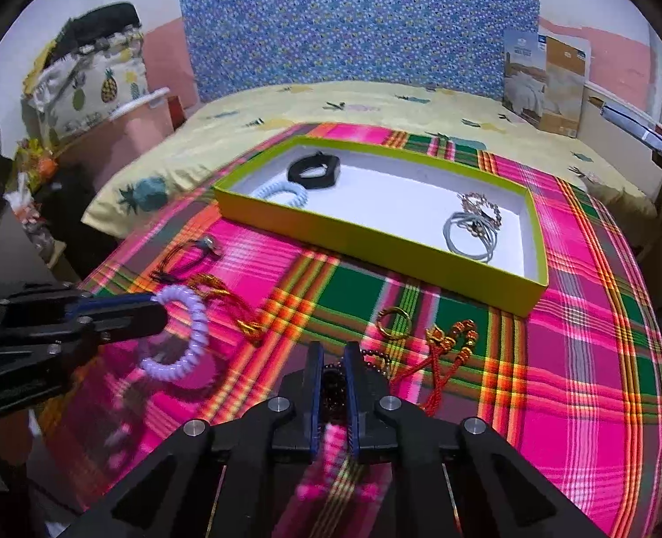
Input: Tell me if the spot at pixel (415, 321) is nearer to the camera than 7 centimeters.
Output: no
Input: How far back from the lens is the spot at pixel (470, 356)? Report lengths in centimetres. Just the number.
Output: 14.1
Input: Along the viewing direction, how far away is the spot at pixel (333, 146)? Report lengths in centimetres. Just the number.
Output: 30.9
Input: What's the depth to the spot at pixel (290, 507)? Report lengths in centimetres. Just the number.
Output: 8.8
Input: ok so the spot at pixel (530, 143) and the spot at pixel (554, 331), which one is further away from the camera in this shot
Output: spot at pixel (530, 143)
